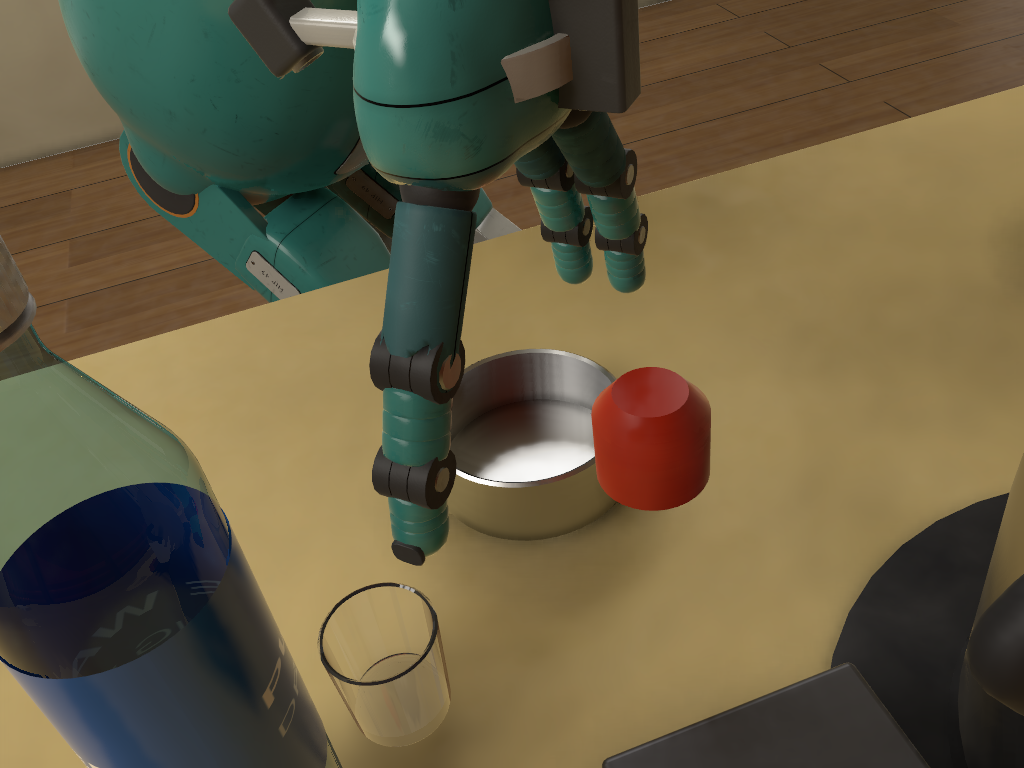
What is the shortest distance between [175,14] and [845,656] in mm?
678

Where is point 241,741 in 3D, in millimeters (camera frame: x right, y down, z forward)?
(-79, 104, 278)

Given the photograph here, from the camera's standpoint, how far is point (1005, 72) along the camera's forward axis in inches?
93.19

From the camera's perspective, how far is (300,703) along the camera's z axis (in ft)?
1.009

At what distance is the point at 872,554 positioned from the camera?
0.439 m

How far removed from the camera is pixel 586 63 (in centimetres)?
24.5

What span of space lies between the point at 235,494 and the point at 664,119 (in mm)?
2082

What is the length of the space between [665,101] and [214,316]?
127.8 cm

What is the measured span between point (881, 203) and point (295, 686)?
53.2 cm

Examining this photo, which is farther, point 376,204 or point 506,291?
point 376,204

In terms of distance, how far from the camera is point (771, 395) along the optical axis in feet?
1.733

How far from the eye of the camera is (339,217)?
1003 mm

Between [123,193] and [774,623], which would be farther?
[123,193]

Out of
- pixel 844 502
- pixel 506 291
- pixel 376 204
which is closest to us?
pixel 844 502

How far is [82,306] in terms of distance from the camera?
6.743ft

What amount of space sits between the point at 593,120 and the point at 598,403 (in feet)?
0.349

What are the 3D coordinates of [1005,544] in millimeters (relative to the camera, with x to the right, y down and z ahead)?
(156, 51, 301)

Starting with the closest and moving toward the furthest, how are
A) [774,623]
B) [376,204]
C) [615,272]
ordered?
1. [615,272]
2. [774,623]
3. [376,204]

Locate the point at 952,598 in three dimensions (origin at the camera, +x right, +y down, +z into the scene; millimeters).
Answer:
(189, 92, 409)

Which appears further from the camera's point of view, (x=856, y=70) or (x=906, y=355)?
(x=856, y=70)

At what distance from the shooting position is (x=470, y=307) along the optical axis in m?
0.627

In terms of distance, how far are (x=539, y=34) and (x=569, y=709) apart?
0.274 m

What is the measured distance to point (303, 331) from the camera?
62.9cm
